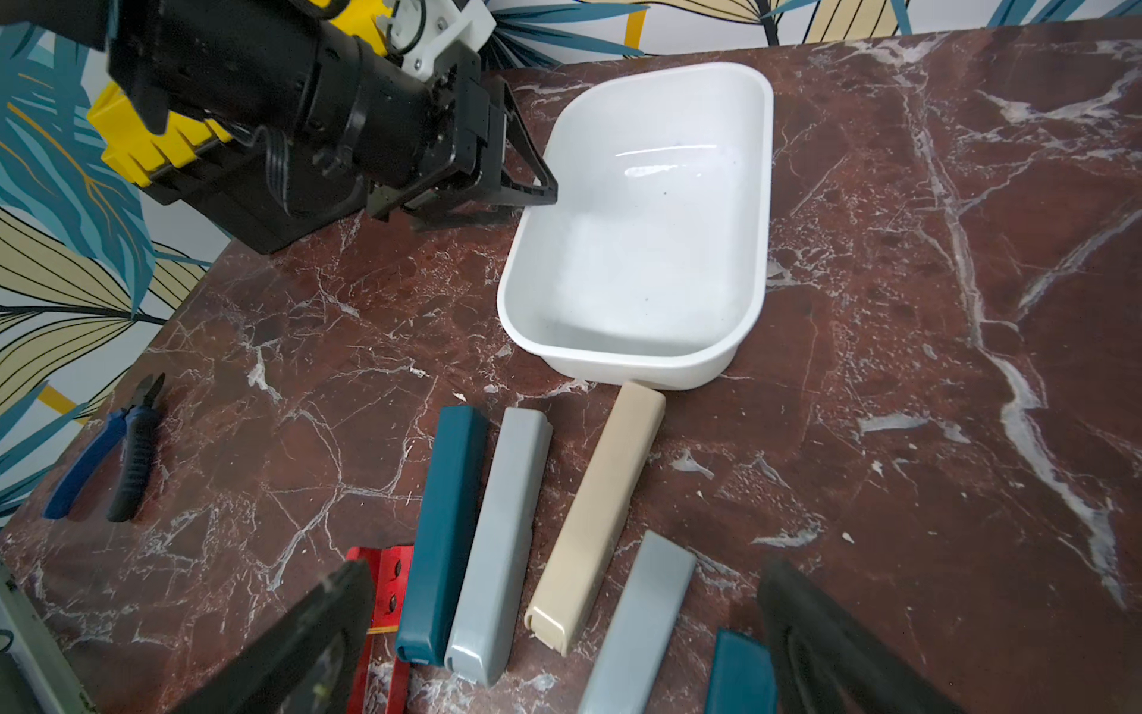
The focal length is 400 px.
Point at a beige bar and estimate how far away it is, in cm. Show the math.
Location: (561, 601)
Edge pixels: (570, 507), (621, 528)
Size in pixels = sqrt((621 - 570)^2 + (528 - 507)^2) = 55 px
Real size ≈ 3.0 cm
Depth = focal length * real size / size in pixels = 400 * 3.0 / 55 = 21.8 cm
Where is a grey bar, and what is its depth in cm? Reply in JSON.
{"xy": [628, 660], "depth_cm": 19.0}
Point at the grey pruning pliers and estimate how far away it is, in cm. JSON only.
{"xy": [137, 420], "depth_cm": 41.2}
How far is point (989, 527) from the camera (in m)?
0.197
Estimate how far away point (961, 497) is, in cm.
20.5
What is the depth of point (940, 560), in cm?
19.7
